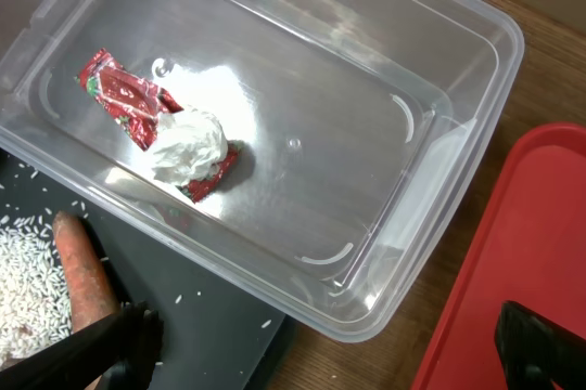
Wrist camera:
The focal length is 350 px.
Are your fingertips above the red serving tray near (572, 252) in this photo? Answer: No.
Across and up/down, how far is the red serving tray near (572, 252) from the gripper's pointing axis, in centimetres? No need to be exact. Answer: Right 19 centimetres, down 9 centimetres.
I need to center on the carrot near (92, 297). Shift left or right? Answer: Left.
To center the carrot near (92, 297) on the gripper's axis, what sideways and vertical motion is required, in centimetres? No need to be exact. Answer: Left 15 centimetres, down 9 centimetres.
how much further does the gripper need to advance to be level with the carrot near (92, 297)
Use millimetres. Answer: About 104 millimetres.
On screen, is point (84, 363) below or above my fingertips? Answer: Below.
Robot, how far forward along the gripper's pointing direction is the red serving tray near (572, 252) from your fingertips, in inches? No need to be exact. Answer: About 6 inches.
